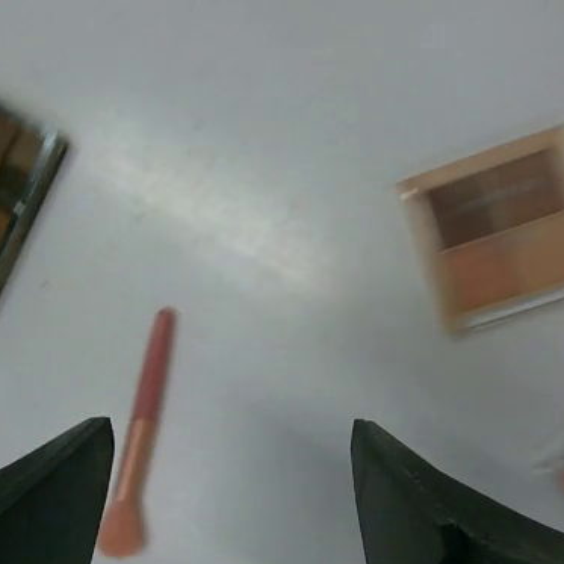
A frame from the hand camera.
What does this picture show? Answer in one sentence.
A gripper's dark fingers are held over a pale surface with a two-toned brush-like stick on it and box-like objects near the left and right edges.
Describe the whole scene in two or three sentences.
The view looks down on a pale, slightly shiny surface, and the picture is rather blurry. A slim reddish and orange-brown stick with a rounded wider end lies at the lower left, a tan-framed case with brown and orange sections is at the right, and part of a dark-edged object shows at the upper left. Two dark gripper fingers reach in from the bottom.
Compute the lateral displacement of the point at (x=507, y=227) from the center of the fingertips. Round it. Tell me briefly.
Probably 11 centimetres right.
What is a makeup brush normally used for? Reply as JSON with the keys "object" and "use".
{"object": "makeup brush", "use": "applying and blending makeup"}
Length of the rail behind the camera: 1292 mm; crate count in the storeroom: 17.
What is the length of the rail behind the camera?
1292 mm
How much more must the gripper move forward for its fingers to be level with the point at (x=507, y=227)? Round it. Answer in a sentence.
That'd be 12 centimetres.
